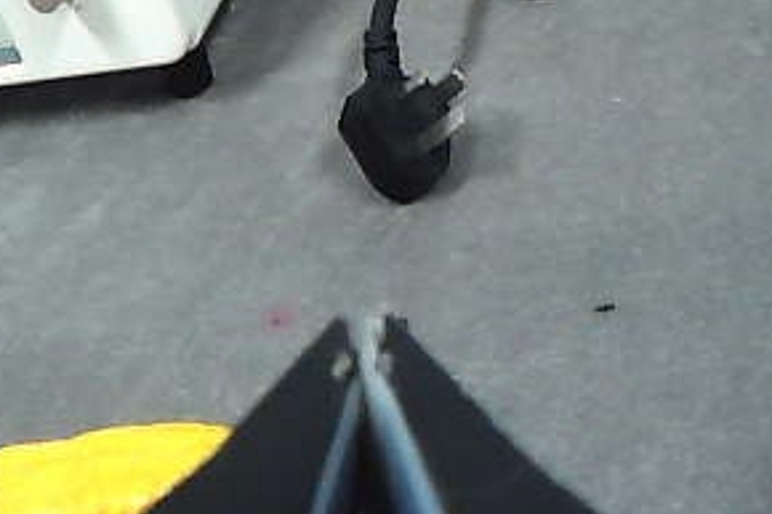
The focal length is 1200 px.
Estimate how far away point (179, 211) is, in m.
0.38
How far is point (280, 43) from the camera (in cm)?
46.3
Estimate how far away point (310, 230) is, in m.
0.36
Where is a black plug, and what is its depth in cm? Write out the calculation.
Location: (400, 121)
Edge pixels: (400, 73), (400, 201)
Size in pixels = 201 - 73 = 128 px
True size ≈ 3.8 cm
Depth = focal length · true size / size in pixels = 1200 · 3.8 / 128 = 35.6 cm
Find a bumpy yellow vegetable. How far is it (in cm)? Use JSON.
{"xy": [27, 507], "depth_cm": 24.7}
